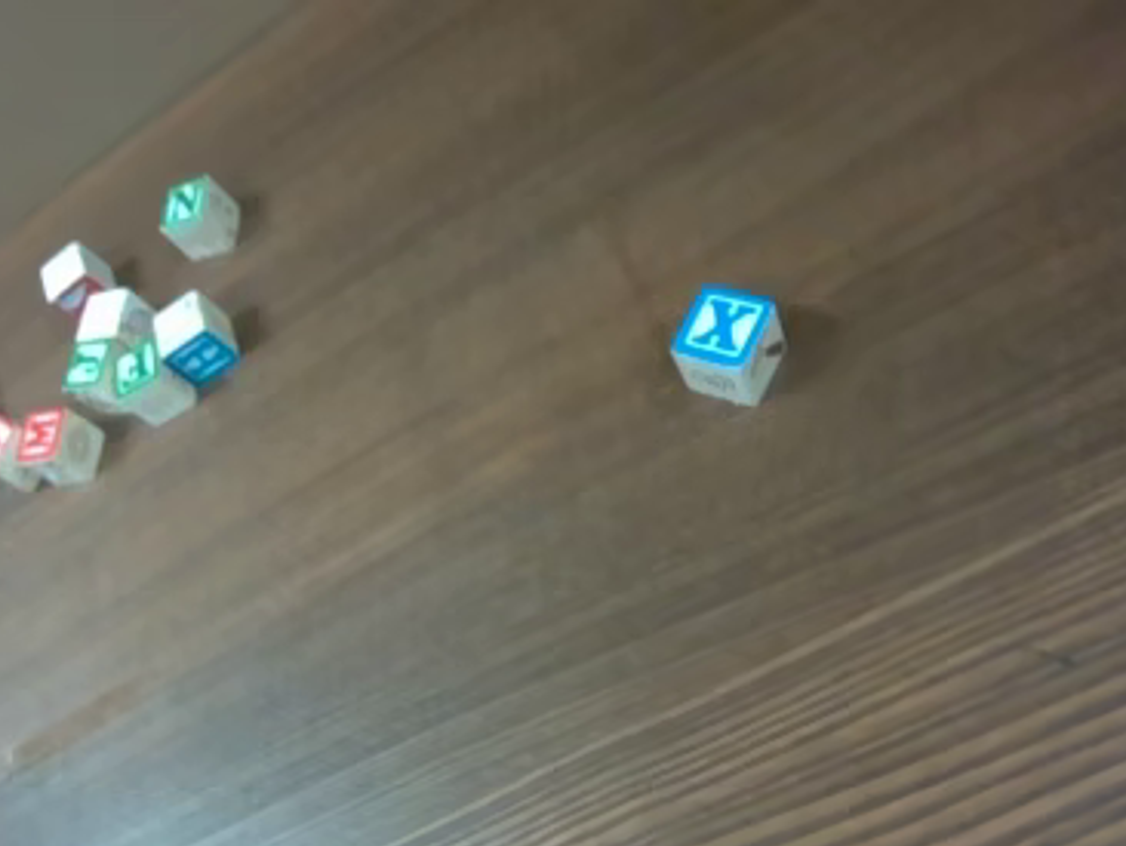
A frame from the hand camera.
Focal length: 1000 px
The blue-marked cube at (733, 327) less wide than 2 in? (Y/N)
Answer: Y.
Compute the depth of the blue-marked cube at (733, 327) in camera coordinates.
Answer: Approx. 14.4 in.
